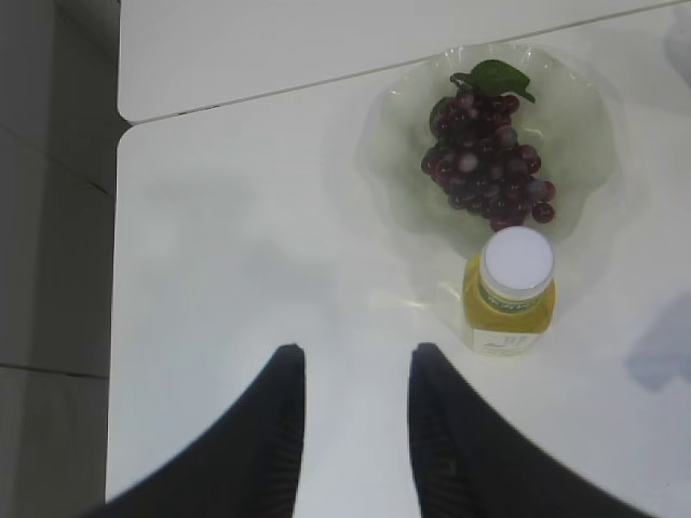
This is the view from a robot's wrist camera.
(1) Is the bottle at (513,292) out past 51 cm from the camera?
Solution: Nope.
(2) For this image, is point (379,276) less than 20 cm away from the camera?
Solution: Nope.
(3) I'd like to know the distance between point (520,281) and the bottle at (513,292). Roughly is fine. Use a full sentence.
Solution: Between point (520,281) and the bottle at (513,292), the distance is 1 cm.
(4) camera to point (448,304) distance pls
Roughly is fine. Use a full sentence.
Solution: From where the picture was taken, point (448,304) is about 51 cm away.
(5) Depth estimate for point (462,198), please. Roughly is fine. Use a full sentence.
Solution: Point (462,198) appears at a camera distance of 48 cm.
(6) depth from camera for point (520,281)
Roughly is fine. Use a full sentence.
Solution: From where the picture was taken, point (520,281) is about 30 cm away.
